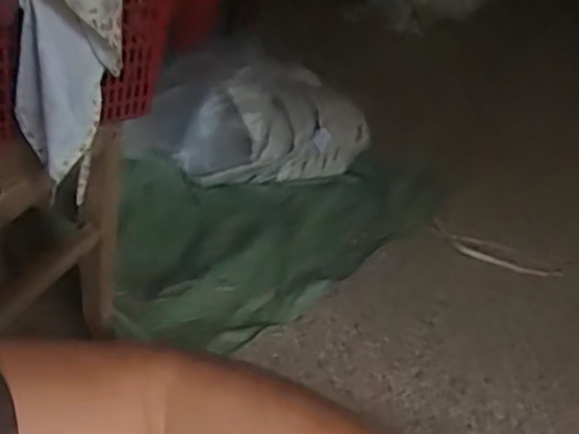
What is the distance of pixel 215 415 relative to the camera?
0.28m

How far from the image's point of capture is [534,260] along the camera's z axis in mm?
1345

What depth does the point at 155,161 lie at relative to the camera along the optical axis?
4.147 feet

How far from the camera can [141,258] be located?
119.9cm

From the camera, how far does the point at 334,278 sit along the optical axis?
3.968 feet

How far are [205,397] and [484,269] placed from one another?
1114 mm

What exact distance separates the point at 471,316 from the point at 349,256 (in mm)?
242

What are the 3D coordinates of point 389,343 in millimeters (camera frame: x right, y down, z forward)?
(164, 207, 1113)

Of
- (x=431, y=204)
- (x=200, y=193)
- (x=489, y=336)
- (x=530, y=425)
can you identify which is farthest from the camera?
(x=431, y=204)

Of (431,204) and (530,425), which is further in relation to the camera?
(431,204)

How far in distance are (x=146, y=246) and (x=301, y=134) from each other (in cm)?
38.7

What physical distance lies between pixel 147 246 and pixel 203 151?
202mm

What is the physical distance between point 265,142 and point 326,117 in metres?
0.17

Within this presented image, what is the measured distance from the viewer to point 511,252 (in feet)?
4.44

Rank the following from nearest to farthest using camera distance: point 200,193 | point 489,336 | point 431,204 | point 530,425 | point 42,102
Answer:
point 42,102, point 530,425, point 489,336, point 200,193, point 431,204

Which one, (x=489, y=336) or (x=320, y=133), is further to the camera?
(x=320, y=133)

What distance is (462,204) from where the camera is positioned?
1.46 meters

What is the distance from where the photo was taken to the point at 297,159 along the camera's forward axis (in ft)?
4.62

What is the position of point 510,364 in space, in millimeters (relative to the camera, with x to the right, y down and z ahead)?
(366, 245, 1129)

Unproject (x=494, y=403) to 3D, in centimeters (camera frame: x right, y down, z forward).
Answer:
(31.6, 28.8, 105.5)

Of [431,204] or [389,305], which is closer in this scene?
[389,305]

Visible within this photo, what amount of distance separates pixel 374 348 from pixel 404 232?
0.35 m

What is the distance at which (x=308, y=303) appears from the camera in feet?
3.79
